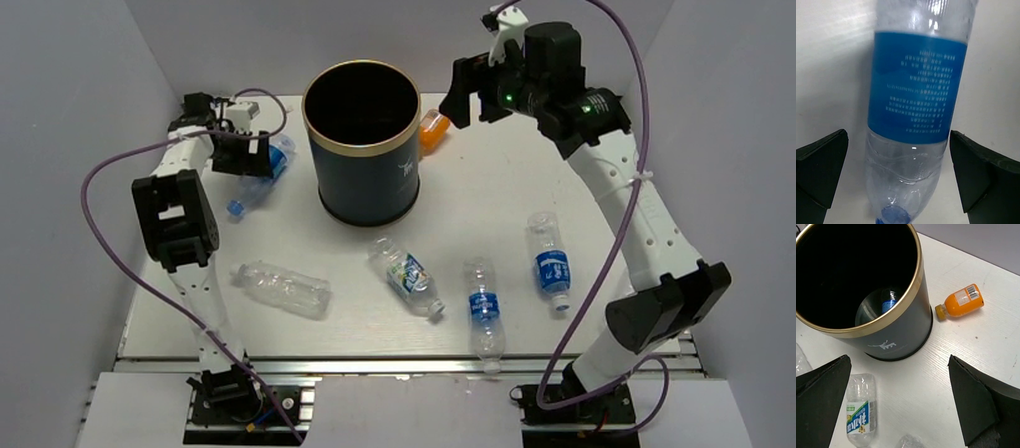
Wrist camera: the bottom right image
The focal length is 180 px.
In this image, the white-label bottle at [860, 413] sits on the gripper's left.
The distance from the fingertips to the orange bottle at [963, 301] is 353 millimetres.
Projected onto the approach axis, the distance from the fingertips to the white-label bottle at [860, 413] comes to 52 millimetres.
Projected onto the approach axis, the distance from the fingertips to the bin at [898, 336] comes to 129 millimetres.
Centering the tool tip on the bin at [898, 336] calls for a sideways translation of 11 millimetres left.
